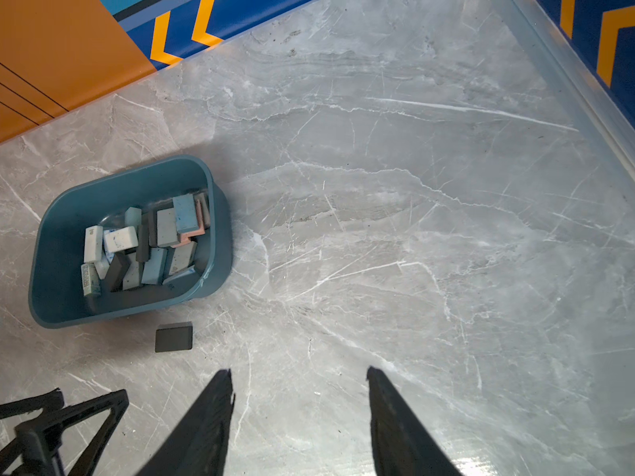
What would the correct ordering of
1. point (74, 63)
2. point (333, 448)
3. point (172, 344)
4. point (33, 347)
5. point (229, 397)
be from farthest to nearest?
point (74, 63), point (33, 347), point (172, 344), point (333, 448), point (229, 397)

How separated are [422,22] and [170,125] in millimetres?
398

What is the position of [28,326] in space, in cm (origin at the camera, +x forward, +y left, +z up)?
(36.0, 41.9, -12.0)

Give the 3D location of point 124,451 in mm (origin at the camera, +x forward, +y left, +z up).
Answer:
(298, 224, -230)

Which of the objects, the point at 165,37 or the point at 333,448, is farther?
the point at 165,37

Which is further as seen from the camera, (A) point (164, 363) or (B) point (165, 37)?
(B) point (165, 37)

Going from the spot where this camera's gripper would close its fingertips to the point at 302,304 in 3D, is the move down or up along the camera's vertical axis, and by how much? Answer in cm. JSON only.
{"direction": "down", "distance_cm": 2.2}

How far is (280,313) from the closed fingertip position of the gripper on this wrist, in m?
0.219

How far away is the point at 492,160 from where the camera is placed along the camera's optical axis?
0.315m

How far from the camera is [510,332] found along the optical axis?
27.2 centimetres

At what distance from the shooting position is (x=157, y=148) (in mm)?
401

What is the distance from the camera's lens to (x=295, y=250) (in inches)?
12.80

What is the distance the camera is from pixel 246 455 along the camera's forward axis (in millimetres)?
279

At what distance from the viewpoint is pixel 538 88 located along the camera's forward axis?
0.327 metres

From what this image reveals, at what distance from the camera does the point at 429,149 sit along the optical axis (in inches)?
12.98

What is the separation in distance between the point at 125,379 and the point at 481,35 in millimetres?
608

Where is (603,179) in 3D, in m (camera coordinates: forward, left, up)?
(0.292, -0.290, 0.056)

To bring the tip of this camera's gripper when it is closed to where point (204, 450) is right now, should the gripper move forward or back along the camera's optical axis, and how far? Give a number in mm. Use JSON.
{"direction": "back", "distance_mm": 25}

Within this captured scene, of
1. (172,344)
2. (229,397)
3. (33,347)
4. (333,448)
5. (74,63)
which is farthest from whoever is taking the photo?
(74,63)

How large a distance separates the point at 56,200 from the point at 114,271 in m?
0.113

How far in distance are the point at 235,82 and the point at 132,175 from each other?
0.678 ft

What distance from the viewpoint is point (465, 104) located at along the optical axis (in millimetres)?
336

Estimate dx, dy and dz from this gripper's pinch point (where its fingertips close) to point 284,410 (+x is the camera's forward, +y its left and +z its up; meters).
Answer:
(0.188, 0.030, -0.121)

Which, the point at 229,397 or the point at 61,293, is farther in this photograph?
the point at 61,293

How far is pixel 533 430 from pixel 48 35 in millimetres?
768

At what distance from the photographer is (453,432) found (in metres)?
0.259

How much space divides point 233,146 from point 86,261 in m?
0.244
